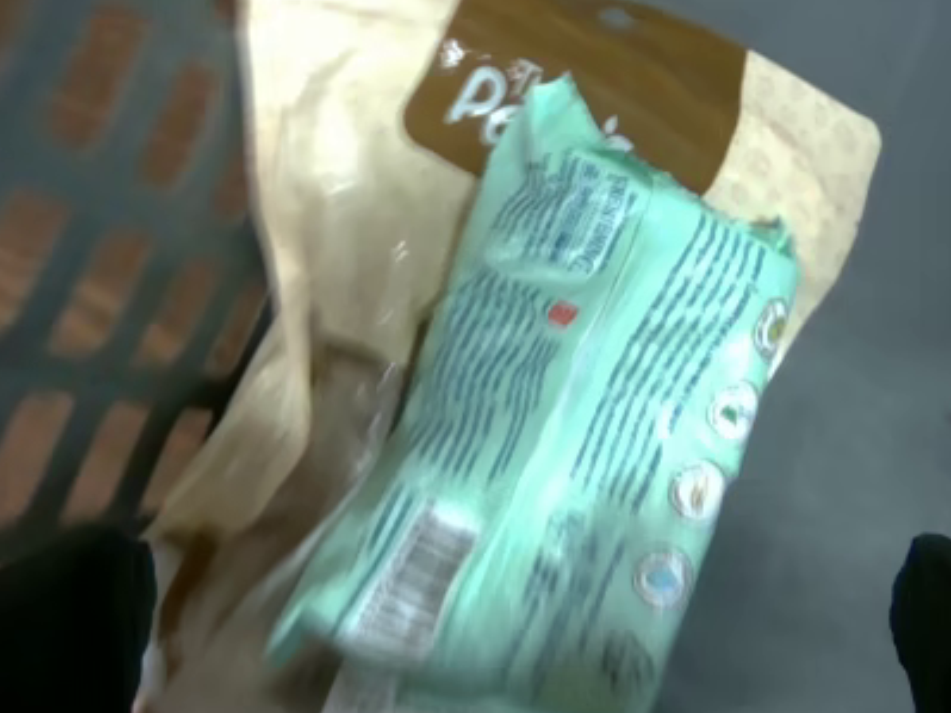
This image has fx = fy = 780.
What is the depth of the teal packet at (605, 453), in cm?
16.0
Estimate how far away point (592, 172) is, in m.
0.154
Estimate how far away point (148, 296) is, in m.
0.163
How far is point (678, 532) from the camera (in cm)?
15.8
